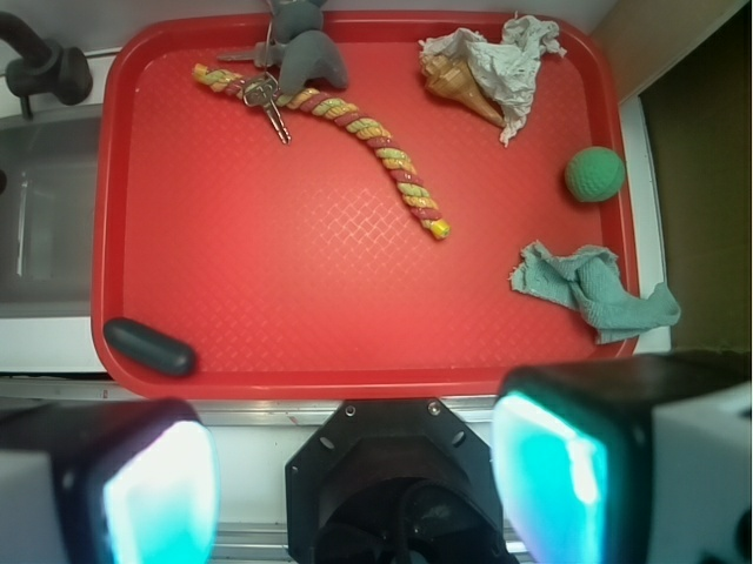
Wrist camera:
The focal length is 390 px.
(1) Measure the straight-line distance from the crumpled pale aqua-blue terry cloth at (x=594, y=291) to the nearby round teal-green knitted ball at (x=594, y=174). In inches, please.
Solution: 3.4 in
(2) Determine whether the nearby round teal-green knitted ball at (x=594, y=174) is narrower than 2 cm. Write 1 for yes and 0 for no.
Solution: 0
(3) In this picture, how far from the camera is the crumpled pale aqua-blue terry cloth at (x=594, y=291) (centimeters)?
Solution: 27.6 cm
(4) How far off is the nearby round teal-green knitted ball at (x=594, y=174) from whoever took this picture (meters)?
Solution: 0.273 m
